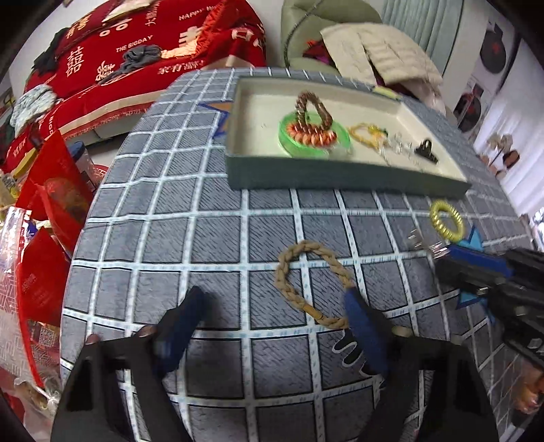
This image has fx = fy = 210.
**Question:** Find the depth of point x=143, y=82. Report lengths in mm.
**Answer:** 675 mm.

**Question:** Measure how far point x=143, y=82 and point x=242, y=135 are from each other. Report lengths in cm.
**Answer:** 99.2 cm.

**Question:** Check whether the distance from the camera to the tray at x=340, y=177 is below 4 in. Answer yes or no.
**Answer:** No.

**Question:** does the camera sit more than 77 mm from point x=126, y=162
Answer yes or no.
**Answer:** Yes.

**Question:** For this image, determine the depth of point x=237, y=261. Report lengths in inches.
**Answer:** 5.3 in.

